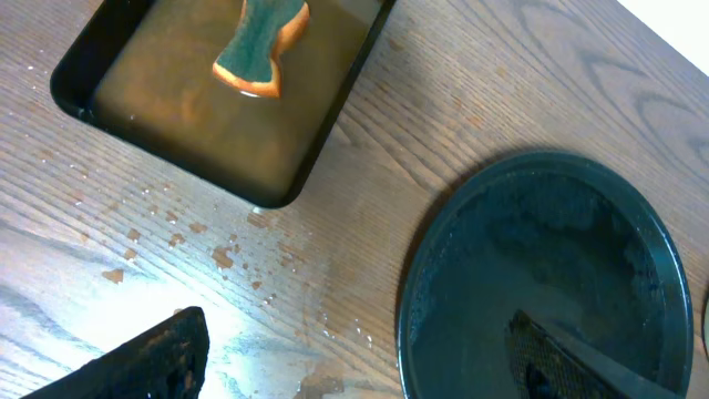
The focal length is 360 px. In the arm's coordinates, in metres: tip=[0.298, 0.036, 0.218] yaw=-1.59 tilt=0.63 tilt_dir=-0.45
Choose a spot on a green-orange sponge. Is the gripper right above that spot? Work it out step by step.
Green-orange sponge: at (260, 44)
Where the gripper would land: (280, 266)
Offset right in the image ≈ -0.025 m
Offset up in the image ≈ 0.183 m
Image right, in the arm's axes = (cos(yaw), sin(yaw)) = (cos(-1.59), sin(-1.59)) = (-0.019, -1.000)
Image up, in the arm's axes = (-sin(yaw), cos(yaw)) = (1.000, -0.019)
Move = offset right · image right + offset up · image up = -0.025 · (-0.019, -1.000) + 0.183 · (1.000, -0.019) = (0.183, 0.022) m
New position = tip + move = (0.298, 0.036) + (0.183, 0.022) = (0.481, 0.058) m
Distance to move = √(0.183² + 0.022²) = 0.184 m
Lined up (within 0.02 m)? 0.184 ≥ 0.02, so no
